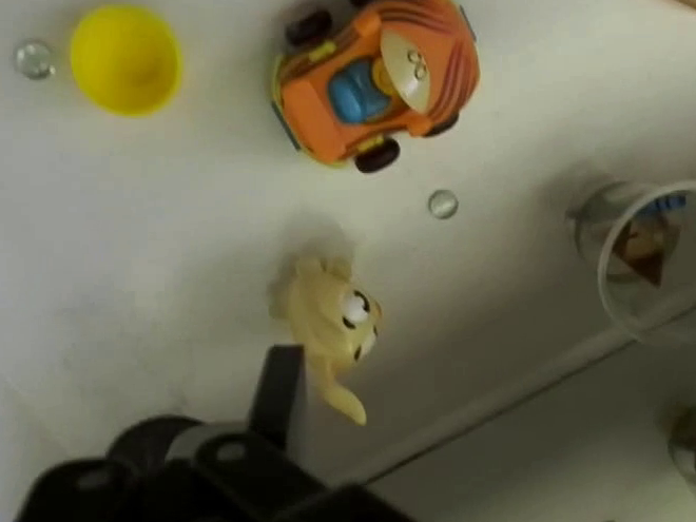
If the yellow cup were pushed sideways toward the image's nearest edge, would it go left or right?
Answer:
Left
Panning which way, left or right, would bring the yellow cup through the centre of the view before it exits?
Answer:
Left
